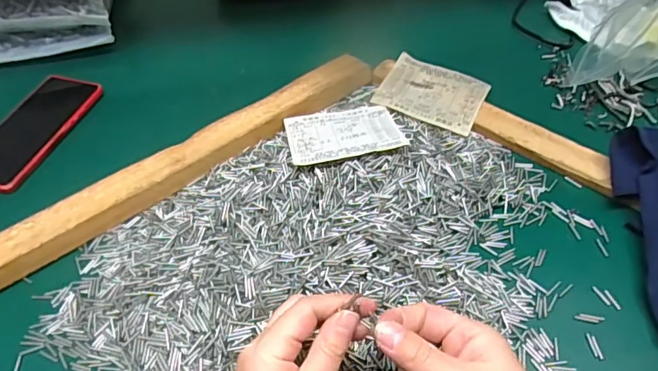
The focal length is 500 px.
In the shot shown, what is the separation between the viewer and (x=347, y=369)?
352 millimetres

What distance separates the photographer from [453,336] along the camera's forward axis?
29.3 cm

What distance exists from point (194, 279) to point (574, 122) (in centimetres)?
41.4

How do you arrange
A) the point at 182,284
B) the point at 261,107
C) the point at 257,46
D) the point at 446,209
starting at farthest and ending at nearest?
the point at 257,46
the point at 261,107
the point at 446,209
the point at 182,284

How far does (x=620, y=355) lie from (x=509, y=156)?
0.672 feet

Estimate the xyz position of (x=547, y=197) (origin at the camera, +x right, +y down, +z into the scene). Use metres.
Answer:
(0.203, 0.011, 0.462)

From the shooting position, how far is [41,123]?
56.7cm

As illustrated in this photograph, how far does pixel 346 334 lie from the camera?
0.290m

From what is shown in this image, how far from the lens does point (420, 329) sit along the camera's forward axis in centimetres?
30.1

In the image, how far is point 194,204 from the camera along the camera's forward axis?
1.504ft

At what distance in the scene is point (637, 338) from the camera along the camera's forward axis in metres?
0.371

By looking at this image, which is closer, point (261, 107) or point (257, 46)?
point (261, 107)

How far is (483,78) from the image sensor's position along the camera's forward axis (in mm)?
566

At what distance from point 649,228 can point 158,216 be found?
16.67 inches

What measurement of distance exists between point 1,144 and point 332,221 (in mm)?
379

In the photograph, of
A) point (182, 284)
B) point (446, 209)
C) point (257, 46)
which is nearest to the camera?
point (182, 284)

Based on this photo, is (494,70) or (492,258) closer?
(492,258)

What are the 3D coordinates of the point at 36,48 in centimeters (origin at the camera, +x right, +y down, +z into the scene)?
(-36.2, -16.9, 61.5)

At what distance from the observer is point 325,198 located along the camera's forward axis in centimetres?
45.2

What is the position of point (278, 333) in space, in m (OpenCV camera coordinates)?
(-0.028, 0.083, 0.280)

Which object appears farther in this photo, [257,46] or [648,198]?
[257,46]

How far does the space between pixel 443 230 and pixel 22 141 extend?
460 mm

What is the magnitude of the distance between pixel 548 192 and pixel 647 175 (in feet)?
0.259
